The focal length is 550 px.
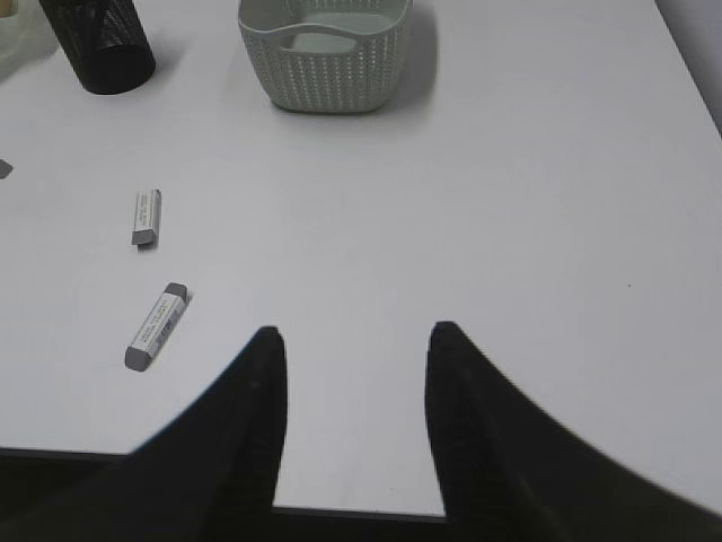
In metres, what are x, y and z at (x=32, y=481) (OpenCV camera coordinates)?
(-0.196, 0.136, 0.329)

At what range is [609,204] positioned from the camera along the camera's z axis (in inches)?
17.21

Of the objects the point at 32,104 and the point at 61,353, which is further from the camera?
the point at 32,104

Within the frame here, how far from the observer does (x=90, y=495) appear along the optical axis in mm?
64

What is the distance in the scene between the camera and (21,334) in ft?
1.281

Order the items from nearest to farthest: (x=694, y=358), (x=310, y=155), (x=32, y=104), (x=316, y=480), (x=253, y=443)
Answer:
(x=253, y=443) < (x=316, y=480) < (x=694, y=358) < (x=310, y=155) < (x=32, y=104)

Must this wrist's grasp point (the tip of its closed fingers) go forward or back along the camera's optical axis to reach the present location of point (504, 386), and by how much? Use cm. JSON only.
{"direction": "back", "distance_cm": 3.0}

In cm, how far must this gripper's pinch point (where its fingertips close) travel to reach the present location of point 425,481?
22.5

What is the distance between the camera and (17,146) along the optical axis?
1.697ft

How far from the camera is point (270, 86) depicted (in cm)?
50.7

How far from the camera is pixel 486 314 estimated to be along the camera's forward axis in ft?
1.253

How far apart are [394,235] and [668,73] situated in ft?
1.065

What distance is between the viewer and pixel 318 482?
31.9 centimetres

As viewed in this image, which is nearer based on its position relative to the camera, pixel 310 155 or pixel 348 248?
pixel 348 248

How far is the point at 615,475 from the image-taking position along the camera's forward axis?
68 millimetres

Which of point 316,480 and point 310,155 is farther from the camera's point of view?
point 310,155

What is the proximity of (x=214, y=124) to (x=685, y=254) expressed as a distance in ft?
1.342

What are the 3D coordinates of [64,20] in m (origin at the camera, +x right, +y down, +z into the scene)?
(-0.273, -0.210, 0.510)

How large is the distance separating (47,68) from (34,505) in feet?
1.506

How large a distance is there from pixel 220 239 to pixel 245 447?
36.6 centimetres

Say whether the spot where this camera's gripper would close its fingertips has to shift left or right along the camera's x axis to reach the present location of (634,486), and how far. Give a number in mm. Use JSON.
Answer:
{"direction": "right", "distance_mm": 33}

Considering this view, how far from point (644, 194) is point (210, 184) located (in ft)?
1.164

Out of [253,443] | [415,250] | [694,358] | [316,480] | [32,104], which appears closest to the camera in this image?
[253,443]

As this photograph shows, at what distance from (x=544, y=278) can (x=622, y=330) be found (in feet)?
0.198

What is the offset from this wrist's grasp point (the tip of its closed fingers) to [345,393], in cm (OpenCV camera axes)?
(-1.0, 6.5, 23.0)

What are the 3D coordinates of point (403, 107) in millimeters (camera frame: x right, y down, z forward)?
(37, -134, 522)

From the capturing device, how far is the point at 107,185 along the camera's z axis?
47.8 cm
